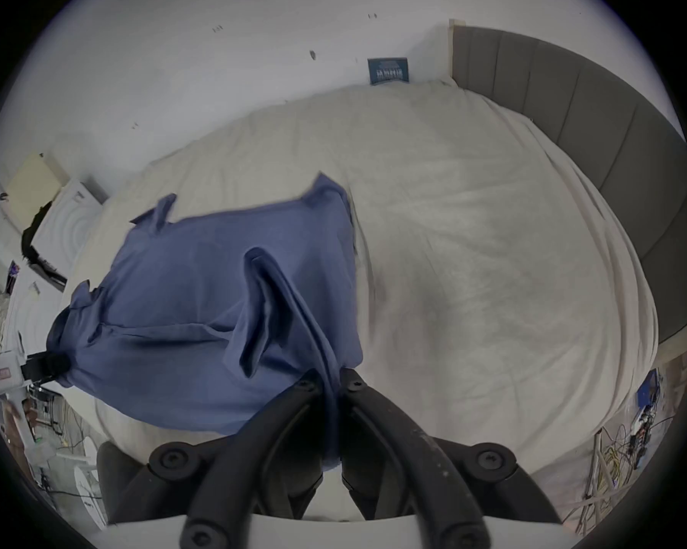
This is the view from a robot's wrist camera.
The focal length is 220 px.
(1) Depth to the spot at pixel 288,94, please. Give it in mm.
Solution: About 723 millimeters
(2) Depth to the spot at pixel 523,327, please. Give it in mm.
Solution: About 183 millimeters
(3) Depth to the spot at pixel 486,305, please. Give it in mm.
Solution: About 205 millimeters
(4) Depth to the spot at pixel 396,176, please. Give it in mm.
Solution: About 314 millimeters
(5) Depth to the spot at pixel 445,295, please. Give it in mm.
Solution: About 219 millimeters
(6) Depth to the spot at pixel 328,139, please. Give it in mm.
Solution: About 409 millimeters
